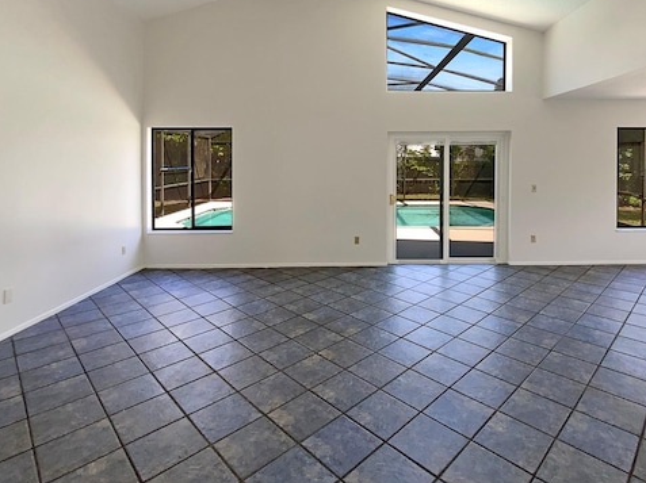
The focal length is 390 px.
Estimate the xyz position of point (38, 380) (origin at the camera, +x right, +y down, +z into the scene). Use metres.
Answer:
(-1.80, 0.89, 2.72)

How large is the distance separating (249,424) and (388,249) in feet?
12.7

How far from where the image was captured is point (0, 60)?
3.37 metres

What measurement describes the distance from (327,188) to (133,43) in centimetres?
312

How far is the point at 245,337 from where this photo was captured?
10.7 feet

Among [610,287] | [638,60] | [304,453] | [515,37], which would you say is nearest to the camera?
[304,453]

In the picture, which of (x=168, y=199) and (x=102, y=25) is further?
(x=168, y=199)

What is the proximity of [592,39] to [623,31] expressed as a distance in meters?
0.51

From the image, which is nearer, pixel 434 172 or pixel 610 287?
pixel 610 287

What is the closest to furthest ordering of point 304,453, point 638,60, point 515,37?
1. point 304,453
2. point 638,60
3. point 515,37

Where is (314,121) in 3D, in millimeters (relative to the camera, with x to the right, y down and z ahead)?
(-83, -1680, 5502)

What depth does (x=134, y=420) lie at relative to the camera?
222 centimetres

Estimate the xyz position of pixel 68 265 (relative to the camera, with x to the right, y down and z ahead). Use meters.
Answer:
(-2.54, 0.25, 4.27)

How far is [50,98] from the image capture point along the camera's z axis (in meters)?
3.93

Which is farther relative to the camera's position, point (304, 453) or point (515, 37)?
point (515, 37)

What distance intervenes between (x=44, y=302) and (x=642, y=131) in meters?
7.64

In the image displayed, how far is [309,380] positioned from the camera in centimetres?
253

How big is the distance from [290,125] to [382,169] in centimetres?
143

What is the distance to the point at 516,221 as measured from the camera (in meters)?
5.43

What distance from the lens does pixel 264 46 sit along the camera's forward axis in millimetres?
5514

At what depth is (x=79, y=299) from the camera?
4433 millimetres

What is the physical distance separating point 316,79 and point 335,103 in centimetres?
42

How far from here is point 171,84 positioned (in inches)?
221
